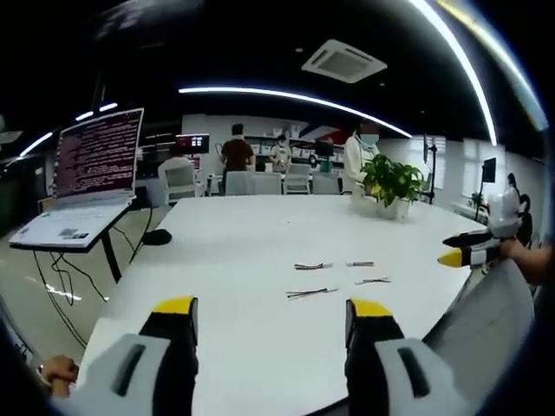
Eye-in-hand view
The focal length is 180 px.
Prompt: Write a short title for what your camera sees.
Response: Short wires on an office table

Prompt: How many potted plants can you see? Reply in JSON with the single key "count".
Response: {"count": 1}

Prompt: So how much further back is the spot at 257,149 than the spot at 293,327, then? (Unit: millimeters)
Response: approximately 5147 mm

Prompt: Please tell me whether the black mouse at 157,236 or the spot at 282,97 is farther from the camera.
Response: the spot at 282,97

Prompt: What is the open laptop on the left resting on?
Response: A stand with dark legs

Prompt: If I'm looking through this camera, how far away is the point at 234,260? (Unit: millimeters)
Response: approximately 424 mm

